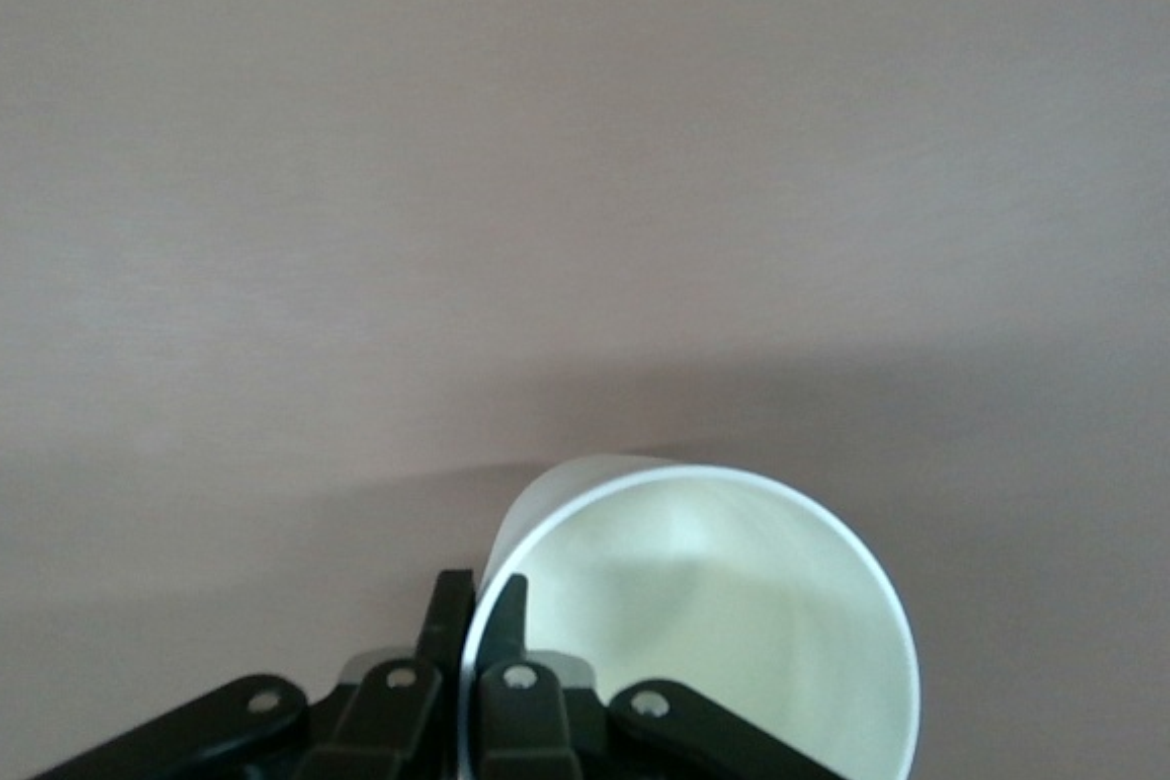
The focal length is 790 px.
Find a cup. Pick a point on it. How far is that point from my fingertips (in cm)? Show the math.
Where the fingertips would meet: pixel (479, 648), depth ≈ 16.4 cm
Cup: pixel (705, 576), depth ≈ 20.3 cm
Forward = object depth - fingertip depth = 20.3 - 16.4 = 3.9 cm
Right of the fingertips ≈ 5.6 cm
Down from the fingertips ≈ -0.4 cm
Straight-line distance = sqrt(forward^2 + right^2 + down^2) = sqrt(3.9^2 + 5.6^2 + (-0.4)^2) = 6.8 cm
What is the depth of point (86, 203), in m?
0.228
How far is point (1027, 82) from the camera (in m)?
0.234
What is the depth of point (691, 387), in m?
0.232
